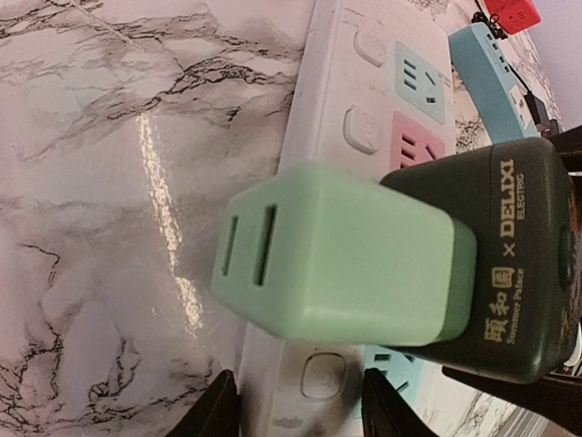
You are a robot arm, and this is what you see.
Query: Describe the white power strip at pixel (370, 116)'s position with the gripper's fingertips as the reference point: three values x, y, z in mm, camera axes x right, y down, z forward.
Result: 26, -92, 11
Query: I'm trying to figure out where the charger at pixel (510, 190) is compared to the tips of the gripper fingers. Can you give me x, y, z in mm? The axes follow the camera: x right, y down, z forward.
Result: 45, -60, -38
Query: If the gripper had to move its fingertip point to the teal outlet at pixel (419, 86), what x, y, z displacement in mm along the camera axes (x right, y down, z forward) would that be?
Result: 55, -116, 29
